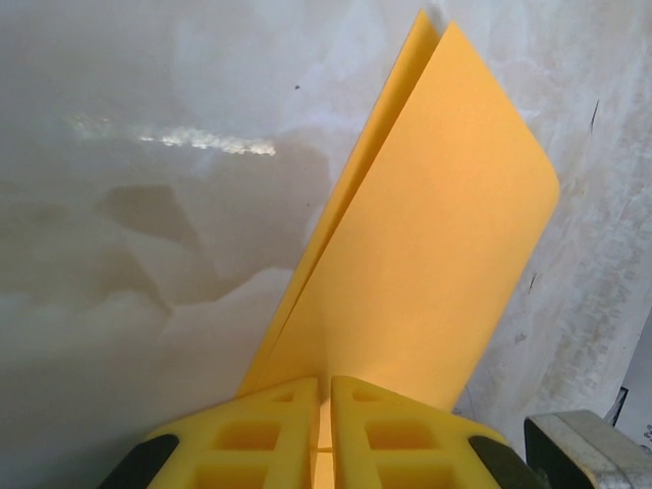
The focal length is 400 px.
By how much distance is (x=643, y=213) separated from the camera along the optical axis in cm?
28.6

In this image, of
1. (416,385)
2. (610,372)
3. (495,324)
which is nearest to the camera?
(416,385)

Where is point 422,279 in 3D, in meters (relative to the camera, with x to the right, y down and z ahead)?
(0.027, 0.008, 0.107)

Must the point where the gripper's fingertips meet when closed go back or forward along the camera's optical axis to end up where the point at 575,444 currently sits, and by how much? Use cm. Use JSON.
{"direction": "forward", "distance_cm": 2.0}

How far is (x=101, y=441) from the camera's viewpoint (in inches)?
2.42

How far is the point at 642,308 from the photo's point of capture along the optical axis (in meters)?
0.438

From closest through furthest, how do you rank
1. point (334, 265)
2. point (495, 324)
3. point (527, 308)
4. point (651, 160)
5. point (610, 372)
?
point (334, 265), point (495, 324), point (527, 308), point (651, 160), point (610, 372)

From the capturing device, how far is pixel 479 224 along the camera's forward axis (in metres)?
0.120

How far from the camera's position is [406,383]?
0.394 feet

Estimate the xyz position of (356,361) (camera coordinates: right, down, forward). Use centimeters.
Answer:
(0.9, 2.8, 9.8)

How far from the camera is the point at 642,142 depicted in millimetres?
227

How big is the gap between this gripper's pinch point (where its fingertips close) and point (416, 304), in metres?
0.035

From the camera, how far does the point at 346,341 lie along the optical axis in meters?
0.093

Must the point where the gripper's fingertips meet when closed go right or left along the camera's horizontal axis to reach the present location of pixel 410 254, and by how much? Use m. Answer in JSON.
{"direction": "right", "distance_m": 0.022}

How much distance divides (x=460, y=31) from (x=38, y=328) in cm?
9.9

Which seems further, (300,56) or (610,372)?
(610,372)

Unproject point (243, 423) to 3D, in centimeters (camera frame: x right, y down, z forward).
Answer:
(-1.3, 3.1, 7.0)

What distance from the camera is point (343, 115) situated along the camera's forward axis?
75 millimetres

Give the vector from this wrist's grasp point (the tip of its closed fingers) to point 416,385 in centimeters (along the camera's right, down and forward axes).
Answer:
(2.9, 0.8, 3.0)

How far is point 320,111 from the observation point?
7.1cm

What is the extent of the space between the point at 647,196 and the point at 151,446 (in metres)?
0.345

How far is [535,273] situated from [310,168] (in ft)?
0.450

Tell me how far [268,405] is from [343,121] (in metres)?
0.055

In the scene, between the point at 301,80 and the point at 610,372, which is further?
the point at 610,372

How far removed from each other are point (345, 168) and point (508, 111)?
0.209ft

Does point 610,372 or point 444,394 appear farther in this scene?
point 610,372
